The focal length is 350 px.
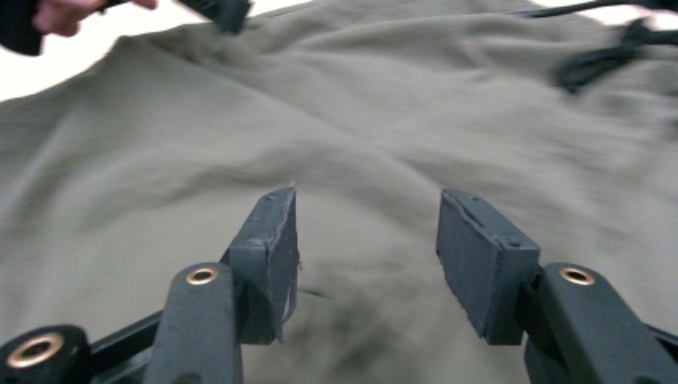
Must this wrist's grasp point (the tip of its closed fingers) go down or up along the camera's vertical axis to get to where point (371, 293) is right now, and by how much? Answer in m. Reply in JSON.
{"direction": "down", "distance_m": 0.041}

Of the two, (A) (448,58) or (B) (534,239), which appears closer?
(B) (534,239)

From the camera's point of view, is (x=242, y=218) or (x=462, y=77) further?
(x=462, y=77)

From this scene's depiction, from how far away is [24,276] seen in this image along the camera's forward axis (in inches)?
6.64

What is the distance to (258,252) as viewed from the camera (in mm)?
71

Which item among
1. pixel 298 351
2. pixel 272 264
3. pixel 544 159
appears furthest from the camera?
pixel 544 159

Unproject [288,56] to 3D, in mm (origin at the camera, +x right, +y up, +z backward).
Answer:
(-41, 111, -286)

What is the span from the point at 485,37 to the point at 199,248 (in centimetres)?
28.0

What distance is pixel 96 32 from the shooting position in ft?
1.05

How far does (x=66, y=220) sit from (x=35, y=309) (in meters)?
0.05

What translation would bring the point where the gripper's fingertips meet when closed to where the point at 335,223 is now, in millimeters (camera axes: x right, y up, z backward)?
(-11, -10, -74)

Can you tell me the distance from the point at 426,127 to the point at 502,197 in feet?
0.22

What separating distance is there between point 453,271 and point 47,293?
18.4 cm

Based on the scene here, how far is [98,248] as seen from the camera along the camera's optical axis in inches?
6.97

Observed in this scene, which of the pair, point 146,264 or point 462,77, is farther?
point 462,77

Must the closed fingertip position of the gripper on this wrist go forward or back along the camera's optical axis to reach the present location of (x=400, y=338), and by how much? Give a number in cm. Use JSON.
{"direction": "forward", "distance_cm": 3.8}

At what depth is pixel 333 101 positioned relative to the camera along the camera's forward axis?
24.8 centimetres

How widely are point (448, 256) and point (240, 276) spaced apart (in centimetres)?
5.5

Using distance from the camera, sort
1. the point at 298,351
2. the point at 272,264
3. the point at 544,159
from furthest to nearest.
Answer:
the point at 544,159, the point at 298,351, the point at 272,264

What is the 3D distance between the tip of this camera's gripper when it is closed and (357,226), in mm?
73

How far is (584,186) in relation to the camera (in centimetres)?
19.5

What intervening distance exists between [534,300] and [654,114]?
248 millimetres

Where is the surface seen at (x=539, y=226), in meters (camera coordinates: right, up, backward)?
(0.105, -0.018, -0.180)

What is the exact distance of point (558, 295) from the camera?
0.06 meters

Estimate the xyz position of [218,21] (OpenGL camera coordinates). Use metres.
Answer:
(-0.069, 0.098, -0.198)

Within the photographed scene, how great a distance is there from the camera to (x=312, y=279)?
6.65 inches

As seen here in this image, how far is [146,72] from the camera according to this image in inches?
10.67
